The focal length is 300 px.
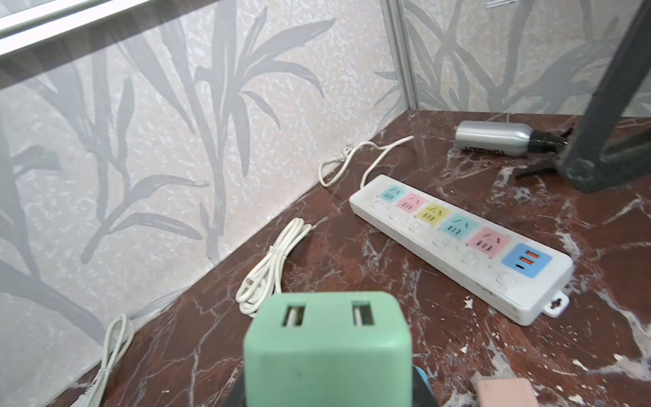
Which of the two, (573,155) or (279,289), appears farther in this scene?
(279,289)

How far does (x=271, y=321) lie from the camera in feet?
0.244

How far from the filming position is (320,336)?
6.8 cm

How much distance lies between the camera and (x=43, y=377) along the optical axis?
0.472 meters

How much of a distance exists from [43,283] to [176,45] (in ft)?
1.273

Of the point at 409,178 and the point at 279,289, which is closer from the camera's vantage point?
the point at 279,289

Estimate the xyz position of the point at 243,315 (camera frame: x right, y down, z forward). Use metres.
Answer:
(-0.119, 0.153, 0.435)

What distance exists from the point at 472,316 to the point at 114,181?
531 millimetres

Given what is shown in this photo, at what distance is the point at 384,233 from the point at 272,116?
1.058ft

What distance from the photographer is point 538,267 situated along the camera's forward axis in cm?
28.7

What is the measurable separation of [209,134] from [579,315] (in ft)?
1.853

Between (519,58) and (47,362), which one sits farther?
(519,58)

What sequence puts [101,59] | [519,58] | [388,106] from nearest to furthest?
[101,59] < [519,58] < [388,106]

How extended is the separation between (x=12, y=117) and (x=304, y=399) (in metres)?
0.535

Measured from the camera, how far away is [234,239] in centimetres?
60.9

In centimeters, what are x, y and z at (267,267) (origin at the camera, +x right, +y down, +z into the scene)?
(-8.5, 9.1, 45.0)

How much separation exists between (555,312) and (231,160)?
0.529 metres

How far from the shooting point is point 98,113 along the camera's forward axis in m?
0.449

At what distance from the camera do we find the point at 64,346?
0.481 m

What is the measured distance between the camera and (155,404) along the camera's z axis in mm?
376

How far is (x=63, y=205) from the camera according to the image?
1.465 feet

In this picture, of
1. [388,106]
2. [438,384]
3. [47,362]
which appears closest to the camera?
[438,384]

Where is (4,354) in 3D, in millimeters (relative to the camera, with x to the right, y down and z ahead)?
(-460, 204, 442)
